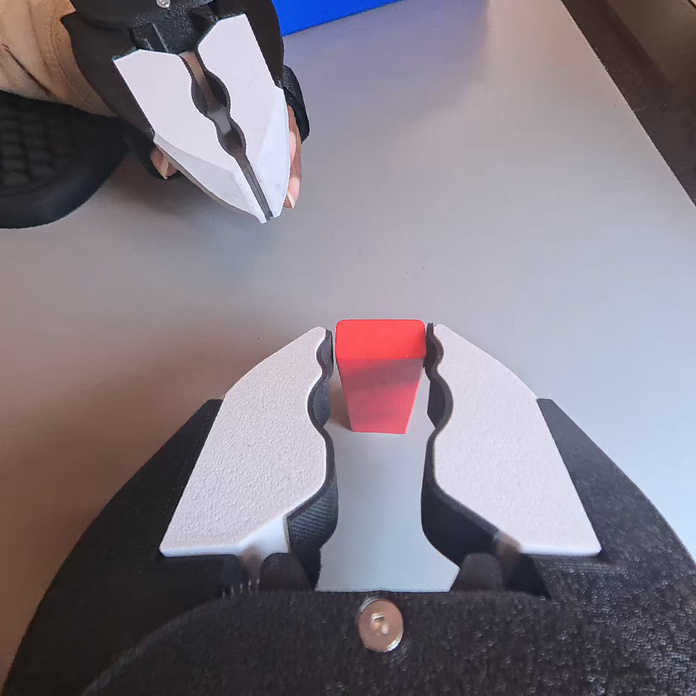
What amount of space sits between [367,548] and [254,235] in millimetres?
204

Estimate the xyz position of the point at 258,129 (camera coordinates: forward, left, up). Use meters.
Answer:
(0.174, 0.038, 0.095)

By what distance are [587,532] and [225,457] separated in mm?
68

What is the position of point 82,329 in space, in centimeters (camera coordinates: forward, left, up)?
(24.2, 15.4, 1.1)

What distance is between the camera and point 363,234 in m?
0.263

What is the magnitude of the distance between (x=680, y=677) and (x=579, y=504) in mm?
25

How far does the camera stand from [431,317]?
23.0 cm

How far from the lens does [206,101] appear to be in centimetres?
19.6

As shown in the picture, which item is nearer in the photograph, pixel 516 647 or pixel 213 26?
pixel 516 647

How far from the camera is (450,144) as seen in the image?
29.9 centimetres

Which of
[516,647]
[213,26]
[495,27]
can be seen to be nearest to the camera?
[516,647]

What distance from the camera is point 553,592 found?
0.053 meters

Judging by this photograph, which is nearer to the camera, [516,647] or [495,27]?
[516,647]

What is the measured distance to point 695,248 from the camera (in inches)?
9.42

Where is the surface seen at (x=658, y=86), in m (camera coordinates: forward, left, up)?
(0.318, -0.272, 0.228)

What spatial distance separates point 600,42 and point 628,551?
1.571 feet

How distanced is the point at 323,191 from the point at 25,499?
0.246 meters

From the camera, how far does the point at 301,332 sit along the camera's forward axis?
23.2 cm

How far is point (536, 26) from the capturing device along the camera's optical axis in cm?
36.8

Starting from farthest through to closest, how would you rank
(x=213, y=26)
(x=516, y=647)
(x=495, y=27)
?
(x=495, y=27) > (x=213, y=26) > (x=516, y=647)

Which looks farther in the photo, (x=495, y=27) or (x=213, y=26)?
(x=495, y=27)

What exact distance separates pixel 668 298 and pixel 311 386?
0.814ft

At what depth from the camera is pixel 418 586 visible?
0.168 meters
